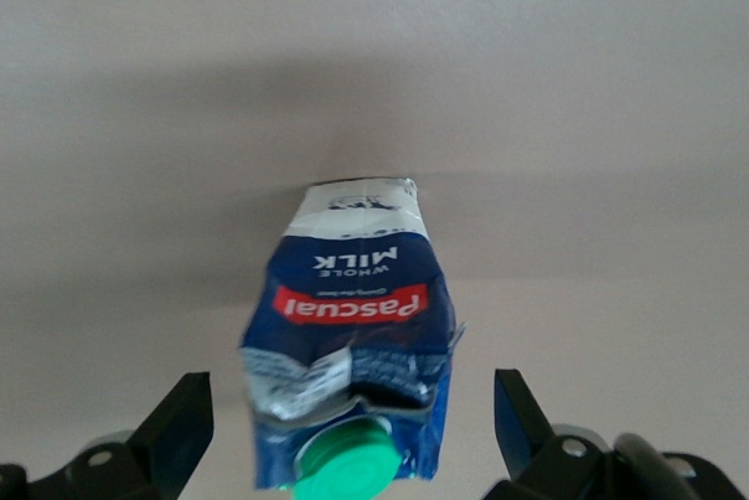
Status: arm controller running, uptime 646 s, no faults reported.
As seen by the hand camera, should the hand move up or down to line up on the milk located at <354, 320>?
Answer: up
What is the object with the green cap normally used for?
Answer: It is normally used for storing and pouring a drink.
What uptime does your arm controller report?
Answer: The arm controller reports an uptime of 646 s.
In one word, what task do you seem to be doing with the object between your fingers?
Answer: Grasping
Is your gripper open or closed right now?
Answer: Your question has a clear answer: my gripper is open.
